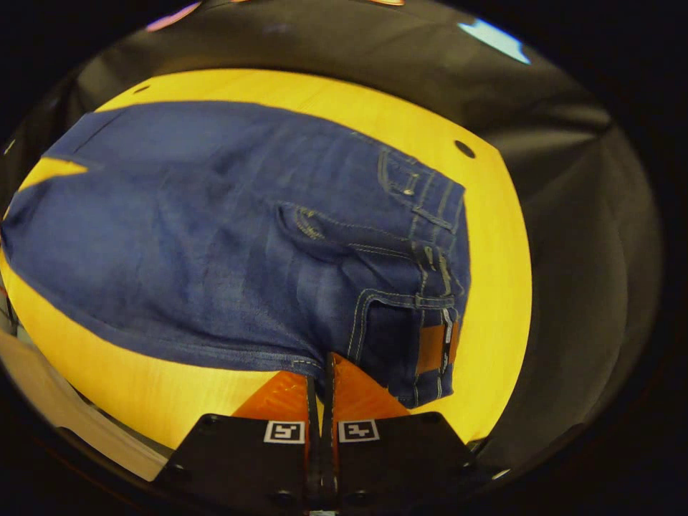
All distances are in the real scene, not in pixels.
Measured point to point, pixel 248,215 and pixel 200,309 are 3.8in apart.
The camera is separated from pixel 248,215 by 7.1in.
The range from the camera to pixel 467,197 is 12.2in.
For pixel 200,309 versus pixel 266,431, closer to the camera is pixel 266,431.
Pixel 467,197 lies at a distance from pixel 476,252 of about 4.3in.
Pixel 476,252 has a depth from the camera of 10.4in.
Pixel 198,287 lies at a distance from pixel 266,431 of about 5.0in.
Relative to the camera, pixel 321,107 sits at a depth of 11.8in.
